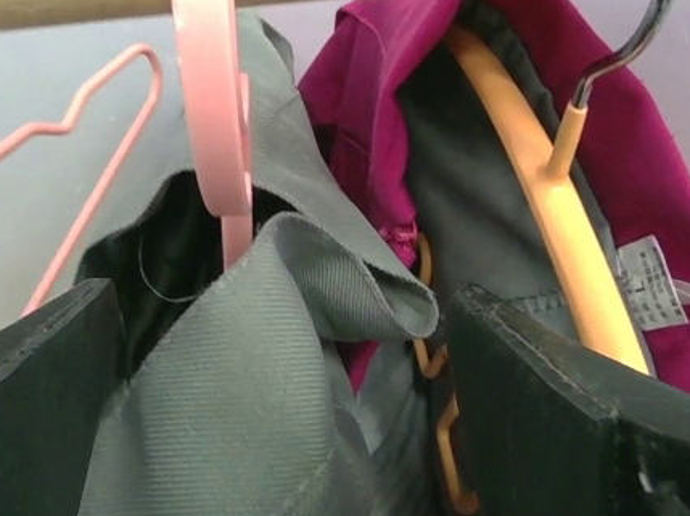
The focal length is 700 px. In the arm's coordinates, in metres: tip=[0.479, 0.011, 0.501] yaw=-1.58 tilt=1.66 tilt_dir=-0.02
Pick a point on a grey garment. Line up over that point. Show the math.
Grey garment: at (230, 486)
Going straight down, the gripper lands at: (276, 297)
Gap right in the picture ~ -0.008 m
Gap up in the picture ~ -0.040 m
Picture right, in the arm's axes = (cos(yaw), sin(yaw)) = (cos(-1.58), sin(-1.58)) = (-0.009, -1.000)
Picture up, in the arm's axes = (-sin(yaw), cos(yaw)) = (1.000, -0.009)
Move = gap right * picture right + gap up * picture up = -0.008 * (-0.009, -1.000) + (-0.040) * (1.000, -0.009) = (-0.040, 0.008) m
Target = tip + move = (0.479, 0.011) + (-0.040, 0.008) = (0.439, 0.019) m
Length of the move = sqrt((-0.040)**2 + 0.008**2) = 0.041 m
Lined up already (within 0.02 m)? 0.041 >= 0.02, so no
